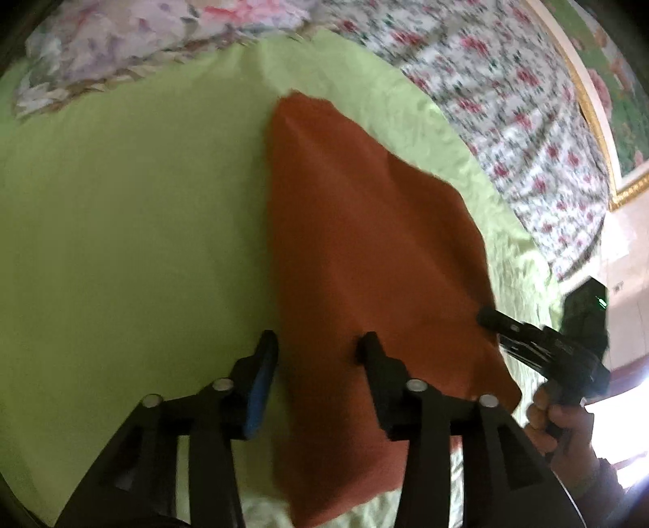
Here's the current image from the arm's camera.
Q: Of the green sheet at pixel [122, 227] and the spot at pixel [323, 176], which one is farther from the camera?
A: the spot at pixel [323, 176]
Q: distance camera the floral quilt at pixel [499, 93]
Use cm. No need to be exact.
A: 28cm
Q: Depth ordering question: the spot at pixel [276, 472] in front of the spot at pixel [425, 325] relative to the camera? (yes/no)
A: yes
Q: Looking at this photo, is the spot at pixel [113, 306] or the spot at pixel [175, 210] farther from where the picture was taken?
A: the spot at pixel [175, 210]
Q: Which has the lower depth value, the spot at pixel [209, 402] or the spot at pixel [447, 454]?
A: the spot at pixel [447, 454]
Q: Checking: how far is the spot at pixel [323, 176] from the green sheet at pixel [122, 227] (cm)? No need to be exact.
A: 14cm
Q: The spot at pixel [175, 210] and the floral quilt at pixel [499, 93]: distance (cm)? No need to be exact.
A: 54cm
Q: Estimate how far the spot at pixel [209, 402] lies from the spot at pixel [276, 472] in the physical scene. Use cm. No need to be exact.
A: 9cm
